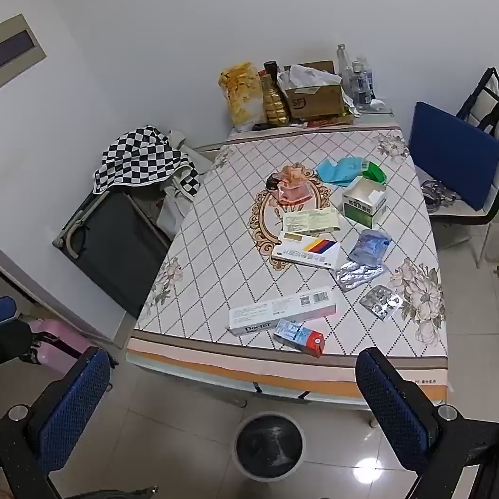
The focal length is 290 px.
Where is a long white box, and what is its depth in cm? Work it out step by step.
Position in the image: (280, 312)
Opposite edges: (229, 324), (335, 299)
Size in pixels = sqrt((335 - 229)**2 + (324 - 299)**2) = 109 px
True size ~ 21.2 cm
Distance = focal length * true size / size in pixels = 290 * 21.2 / 109 = 56.4 cm
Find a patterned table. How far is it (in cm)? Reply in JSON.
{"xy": [197, 275], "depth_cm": 72.8}
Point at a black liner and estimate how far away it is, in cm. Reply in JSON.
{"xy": [269, 445], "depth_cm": 96.8}
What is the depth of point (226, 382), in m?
0.537
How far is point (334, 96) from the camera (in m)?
0.863
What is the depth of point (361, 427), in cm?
95.3
